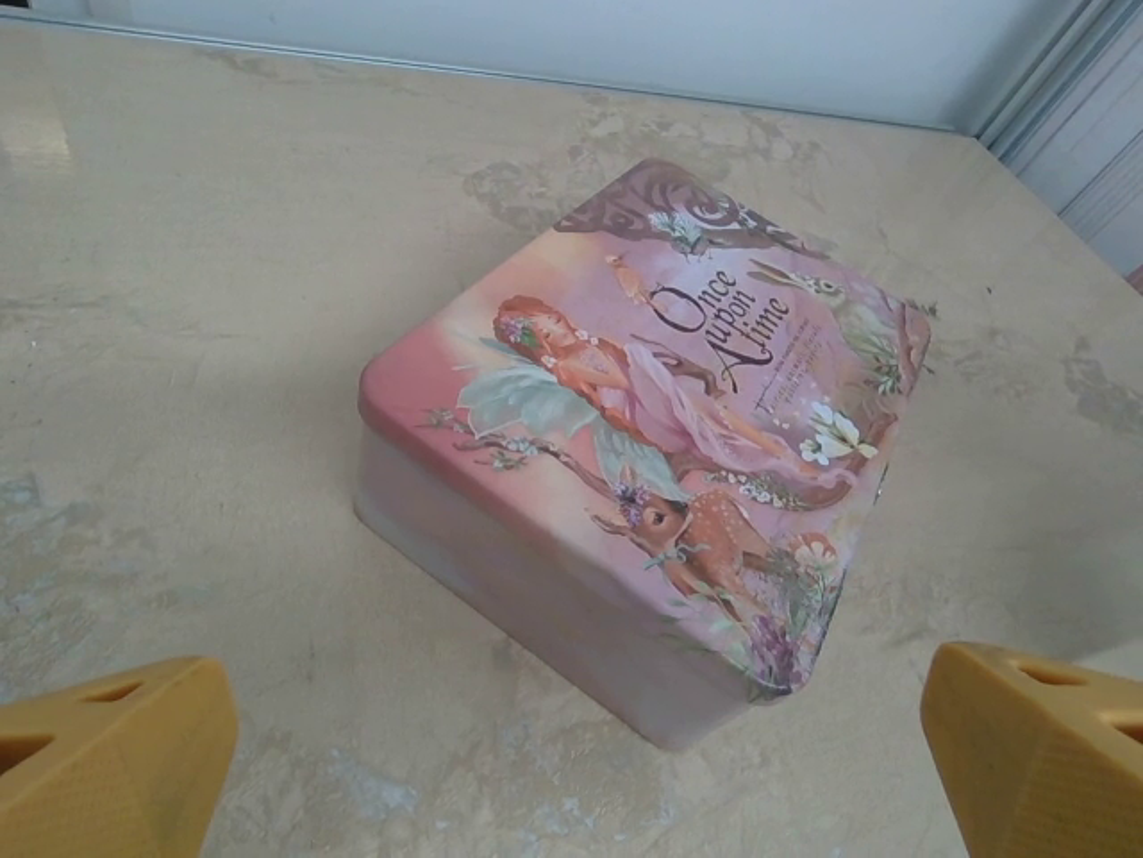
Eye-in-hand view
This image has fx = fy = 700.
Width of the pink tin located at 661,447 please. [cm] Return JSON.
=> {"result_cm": 17.8}
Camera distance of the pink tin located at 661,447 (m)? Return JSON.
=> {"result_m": 0.257}
